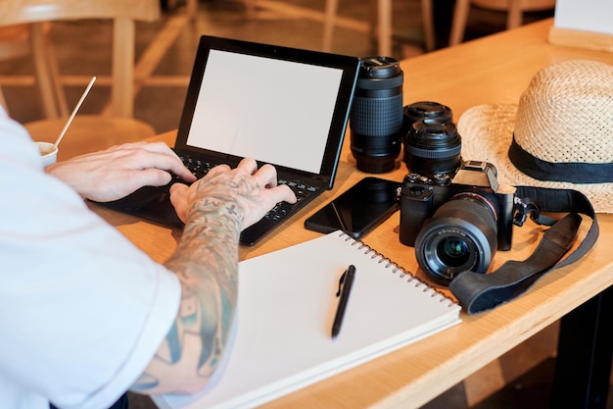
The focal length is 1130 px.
What's the distance to the laptop keyboard from the camera position? Answer: around 145cm
Is the camera near (456, 219) at less than 90cm from the camera? Answer: no
Is the laptop nearer the camera than point (500, 73) is? Answer: yes
Which is further off, the smartphone or the black pen? Answer: the smartphone
Measure the straight-line distance from the camera lens near (377, 115) to the laptop keyboard near (273, 212). Answer: around 21cm
Of the two, the camera lens near (377, 115) and point (353, 273), which one is farther back? Answer: the camera lens near (377, 115)
Which one is farther, camera-wise: point (68, 243) or point (435, 131)? Answer: point (435, 131)
Distance of the laptop near (259, 122) relative to the camera near (456, 219)? Answer: around 39cm
